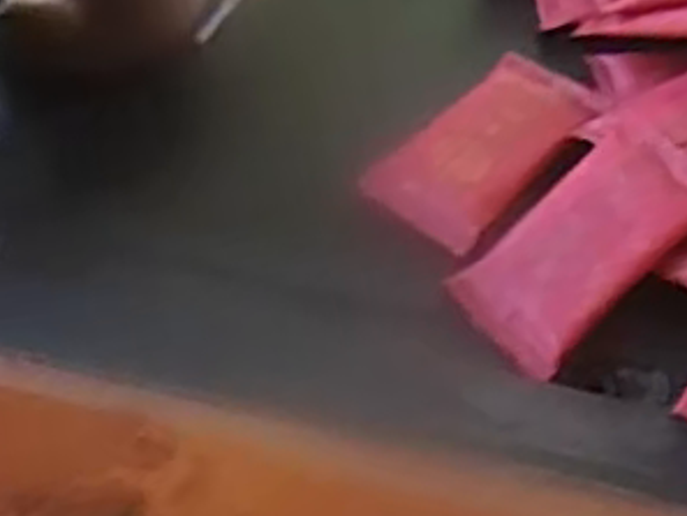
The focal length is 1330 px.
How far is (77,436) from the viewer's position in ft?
1.351

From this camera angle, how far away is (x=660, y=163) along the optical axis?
0.445 metres

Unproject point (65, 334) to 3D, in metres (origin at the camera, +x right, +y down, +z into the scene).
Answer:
(-0.090, 0.024, 0.444)

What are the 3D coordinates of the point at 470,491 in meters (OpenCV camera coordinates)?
(0.038, 0.068, 0.392)

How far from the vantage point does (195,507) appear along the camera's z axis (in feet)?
1.297

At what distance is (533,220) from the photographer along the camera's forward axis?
1.507ft

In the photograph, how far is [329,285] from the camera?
0.455 meters

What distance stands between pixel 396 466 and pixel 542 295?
0.272 ft

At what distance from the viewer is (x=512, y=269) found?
452 millimetres

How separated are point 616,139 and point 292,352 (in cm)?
13.6

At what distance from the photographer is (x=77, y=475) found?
0.403 meters

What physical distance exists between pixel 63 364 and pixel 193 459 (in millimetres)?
58

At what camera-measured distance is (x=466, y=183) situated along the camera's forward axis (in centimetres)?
47.8

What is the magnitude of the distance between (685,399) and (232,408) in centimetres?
14.1

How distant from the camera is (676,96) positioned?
0.469 meters

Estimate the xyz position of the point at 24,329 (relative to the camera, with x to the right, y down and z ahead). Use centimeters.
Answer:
(-10.4, 2.3, 44.7)

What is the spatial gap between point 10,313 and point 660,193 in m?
0.221
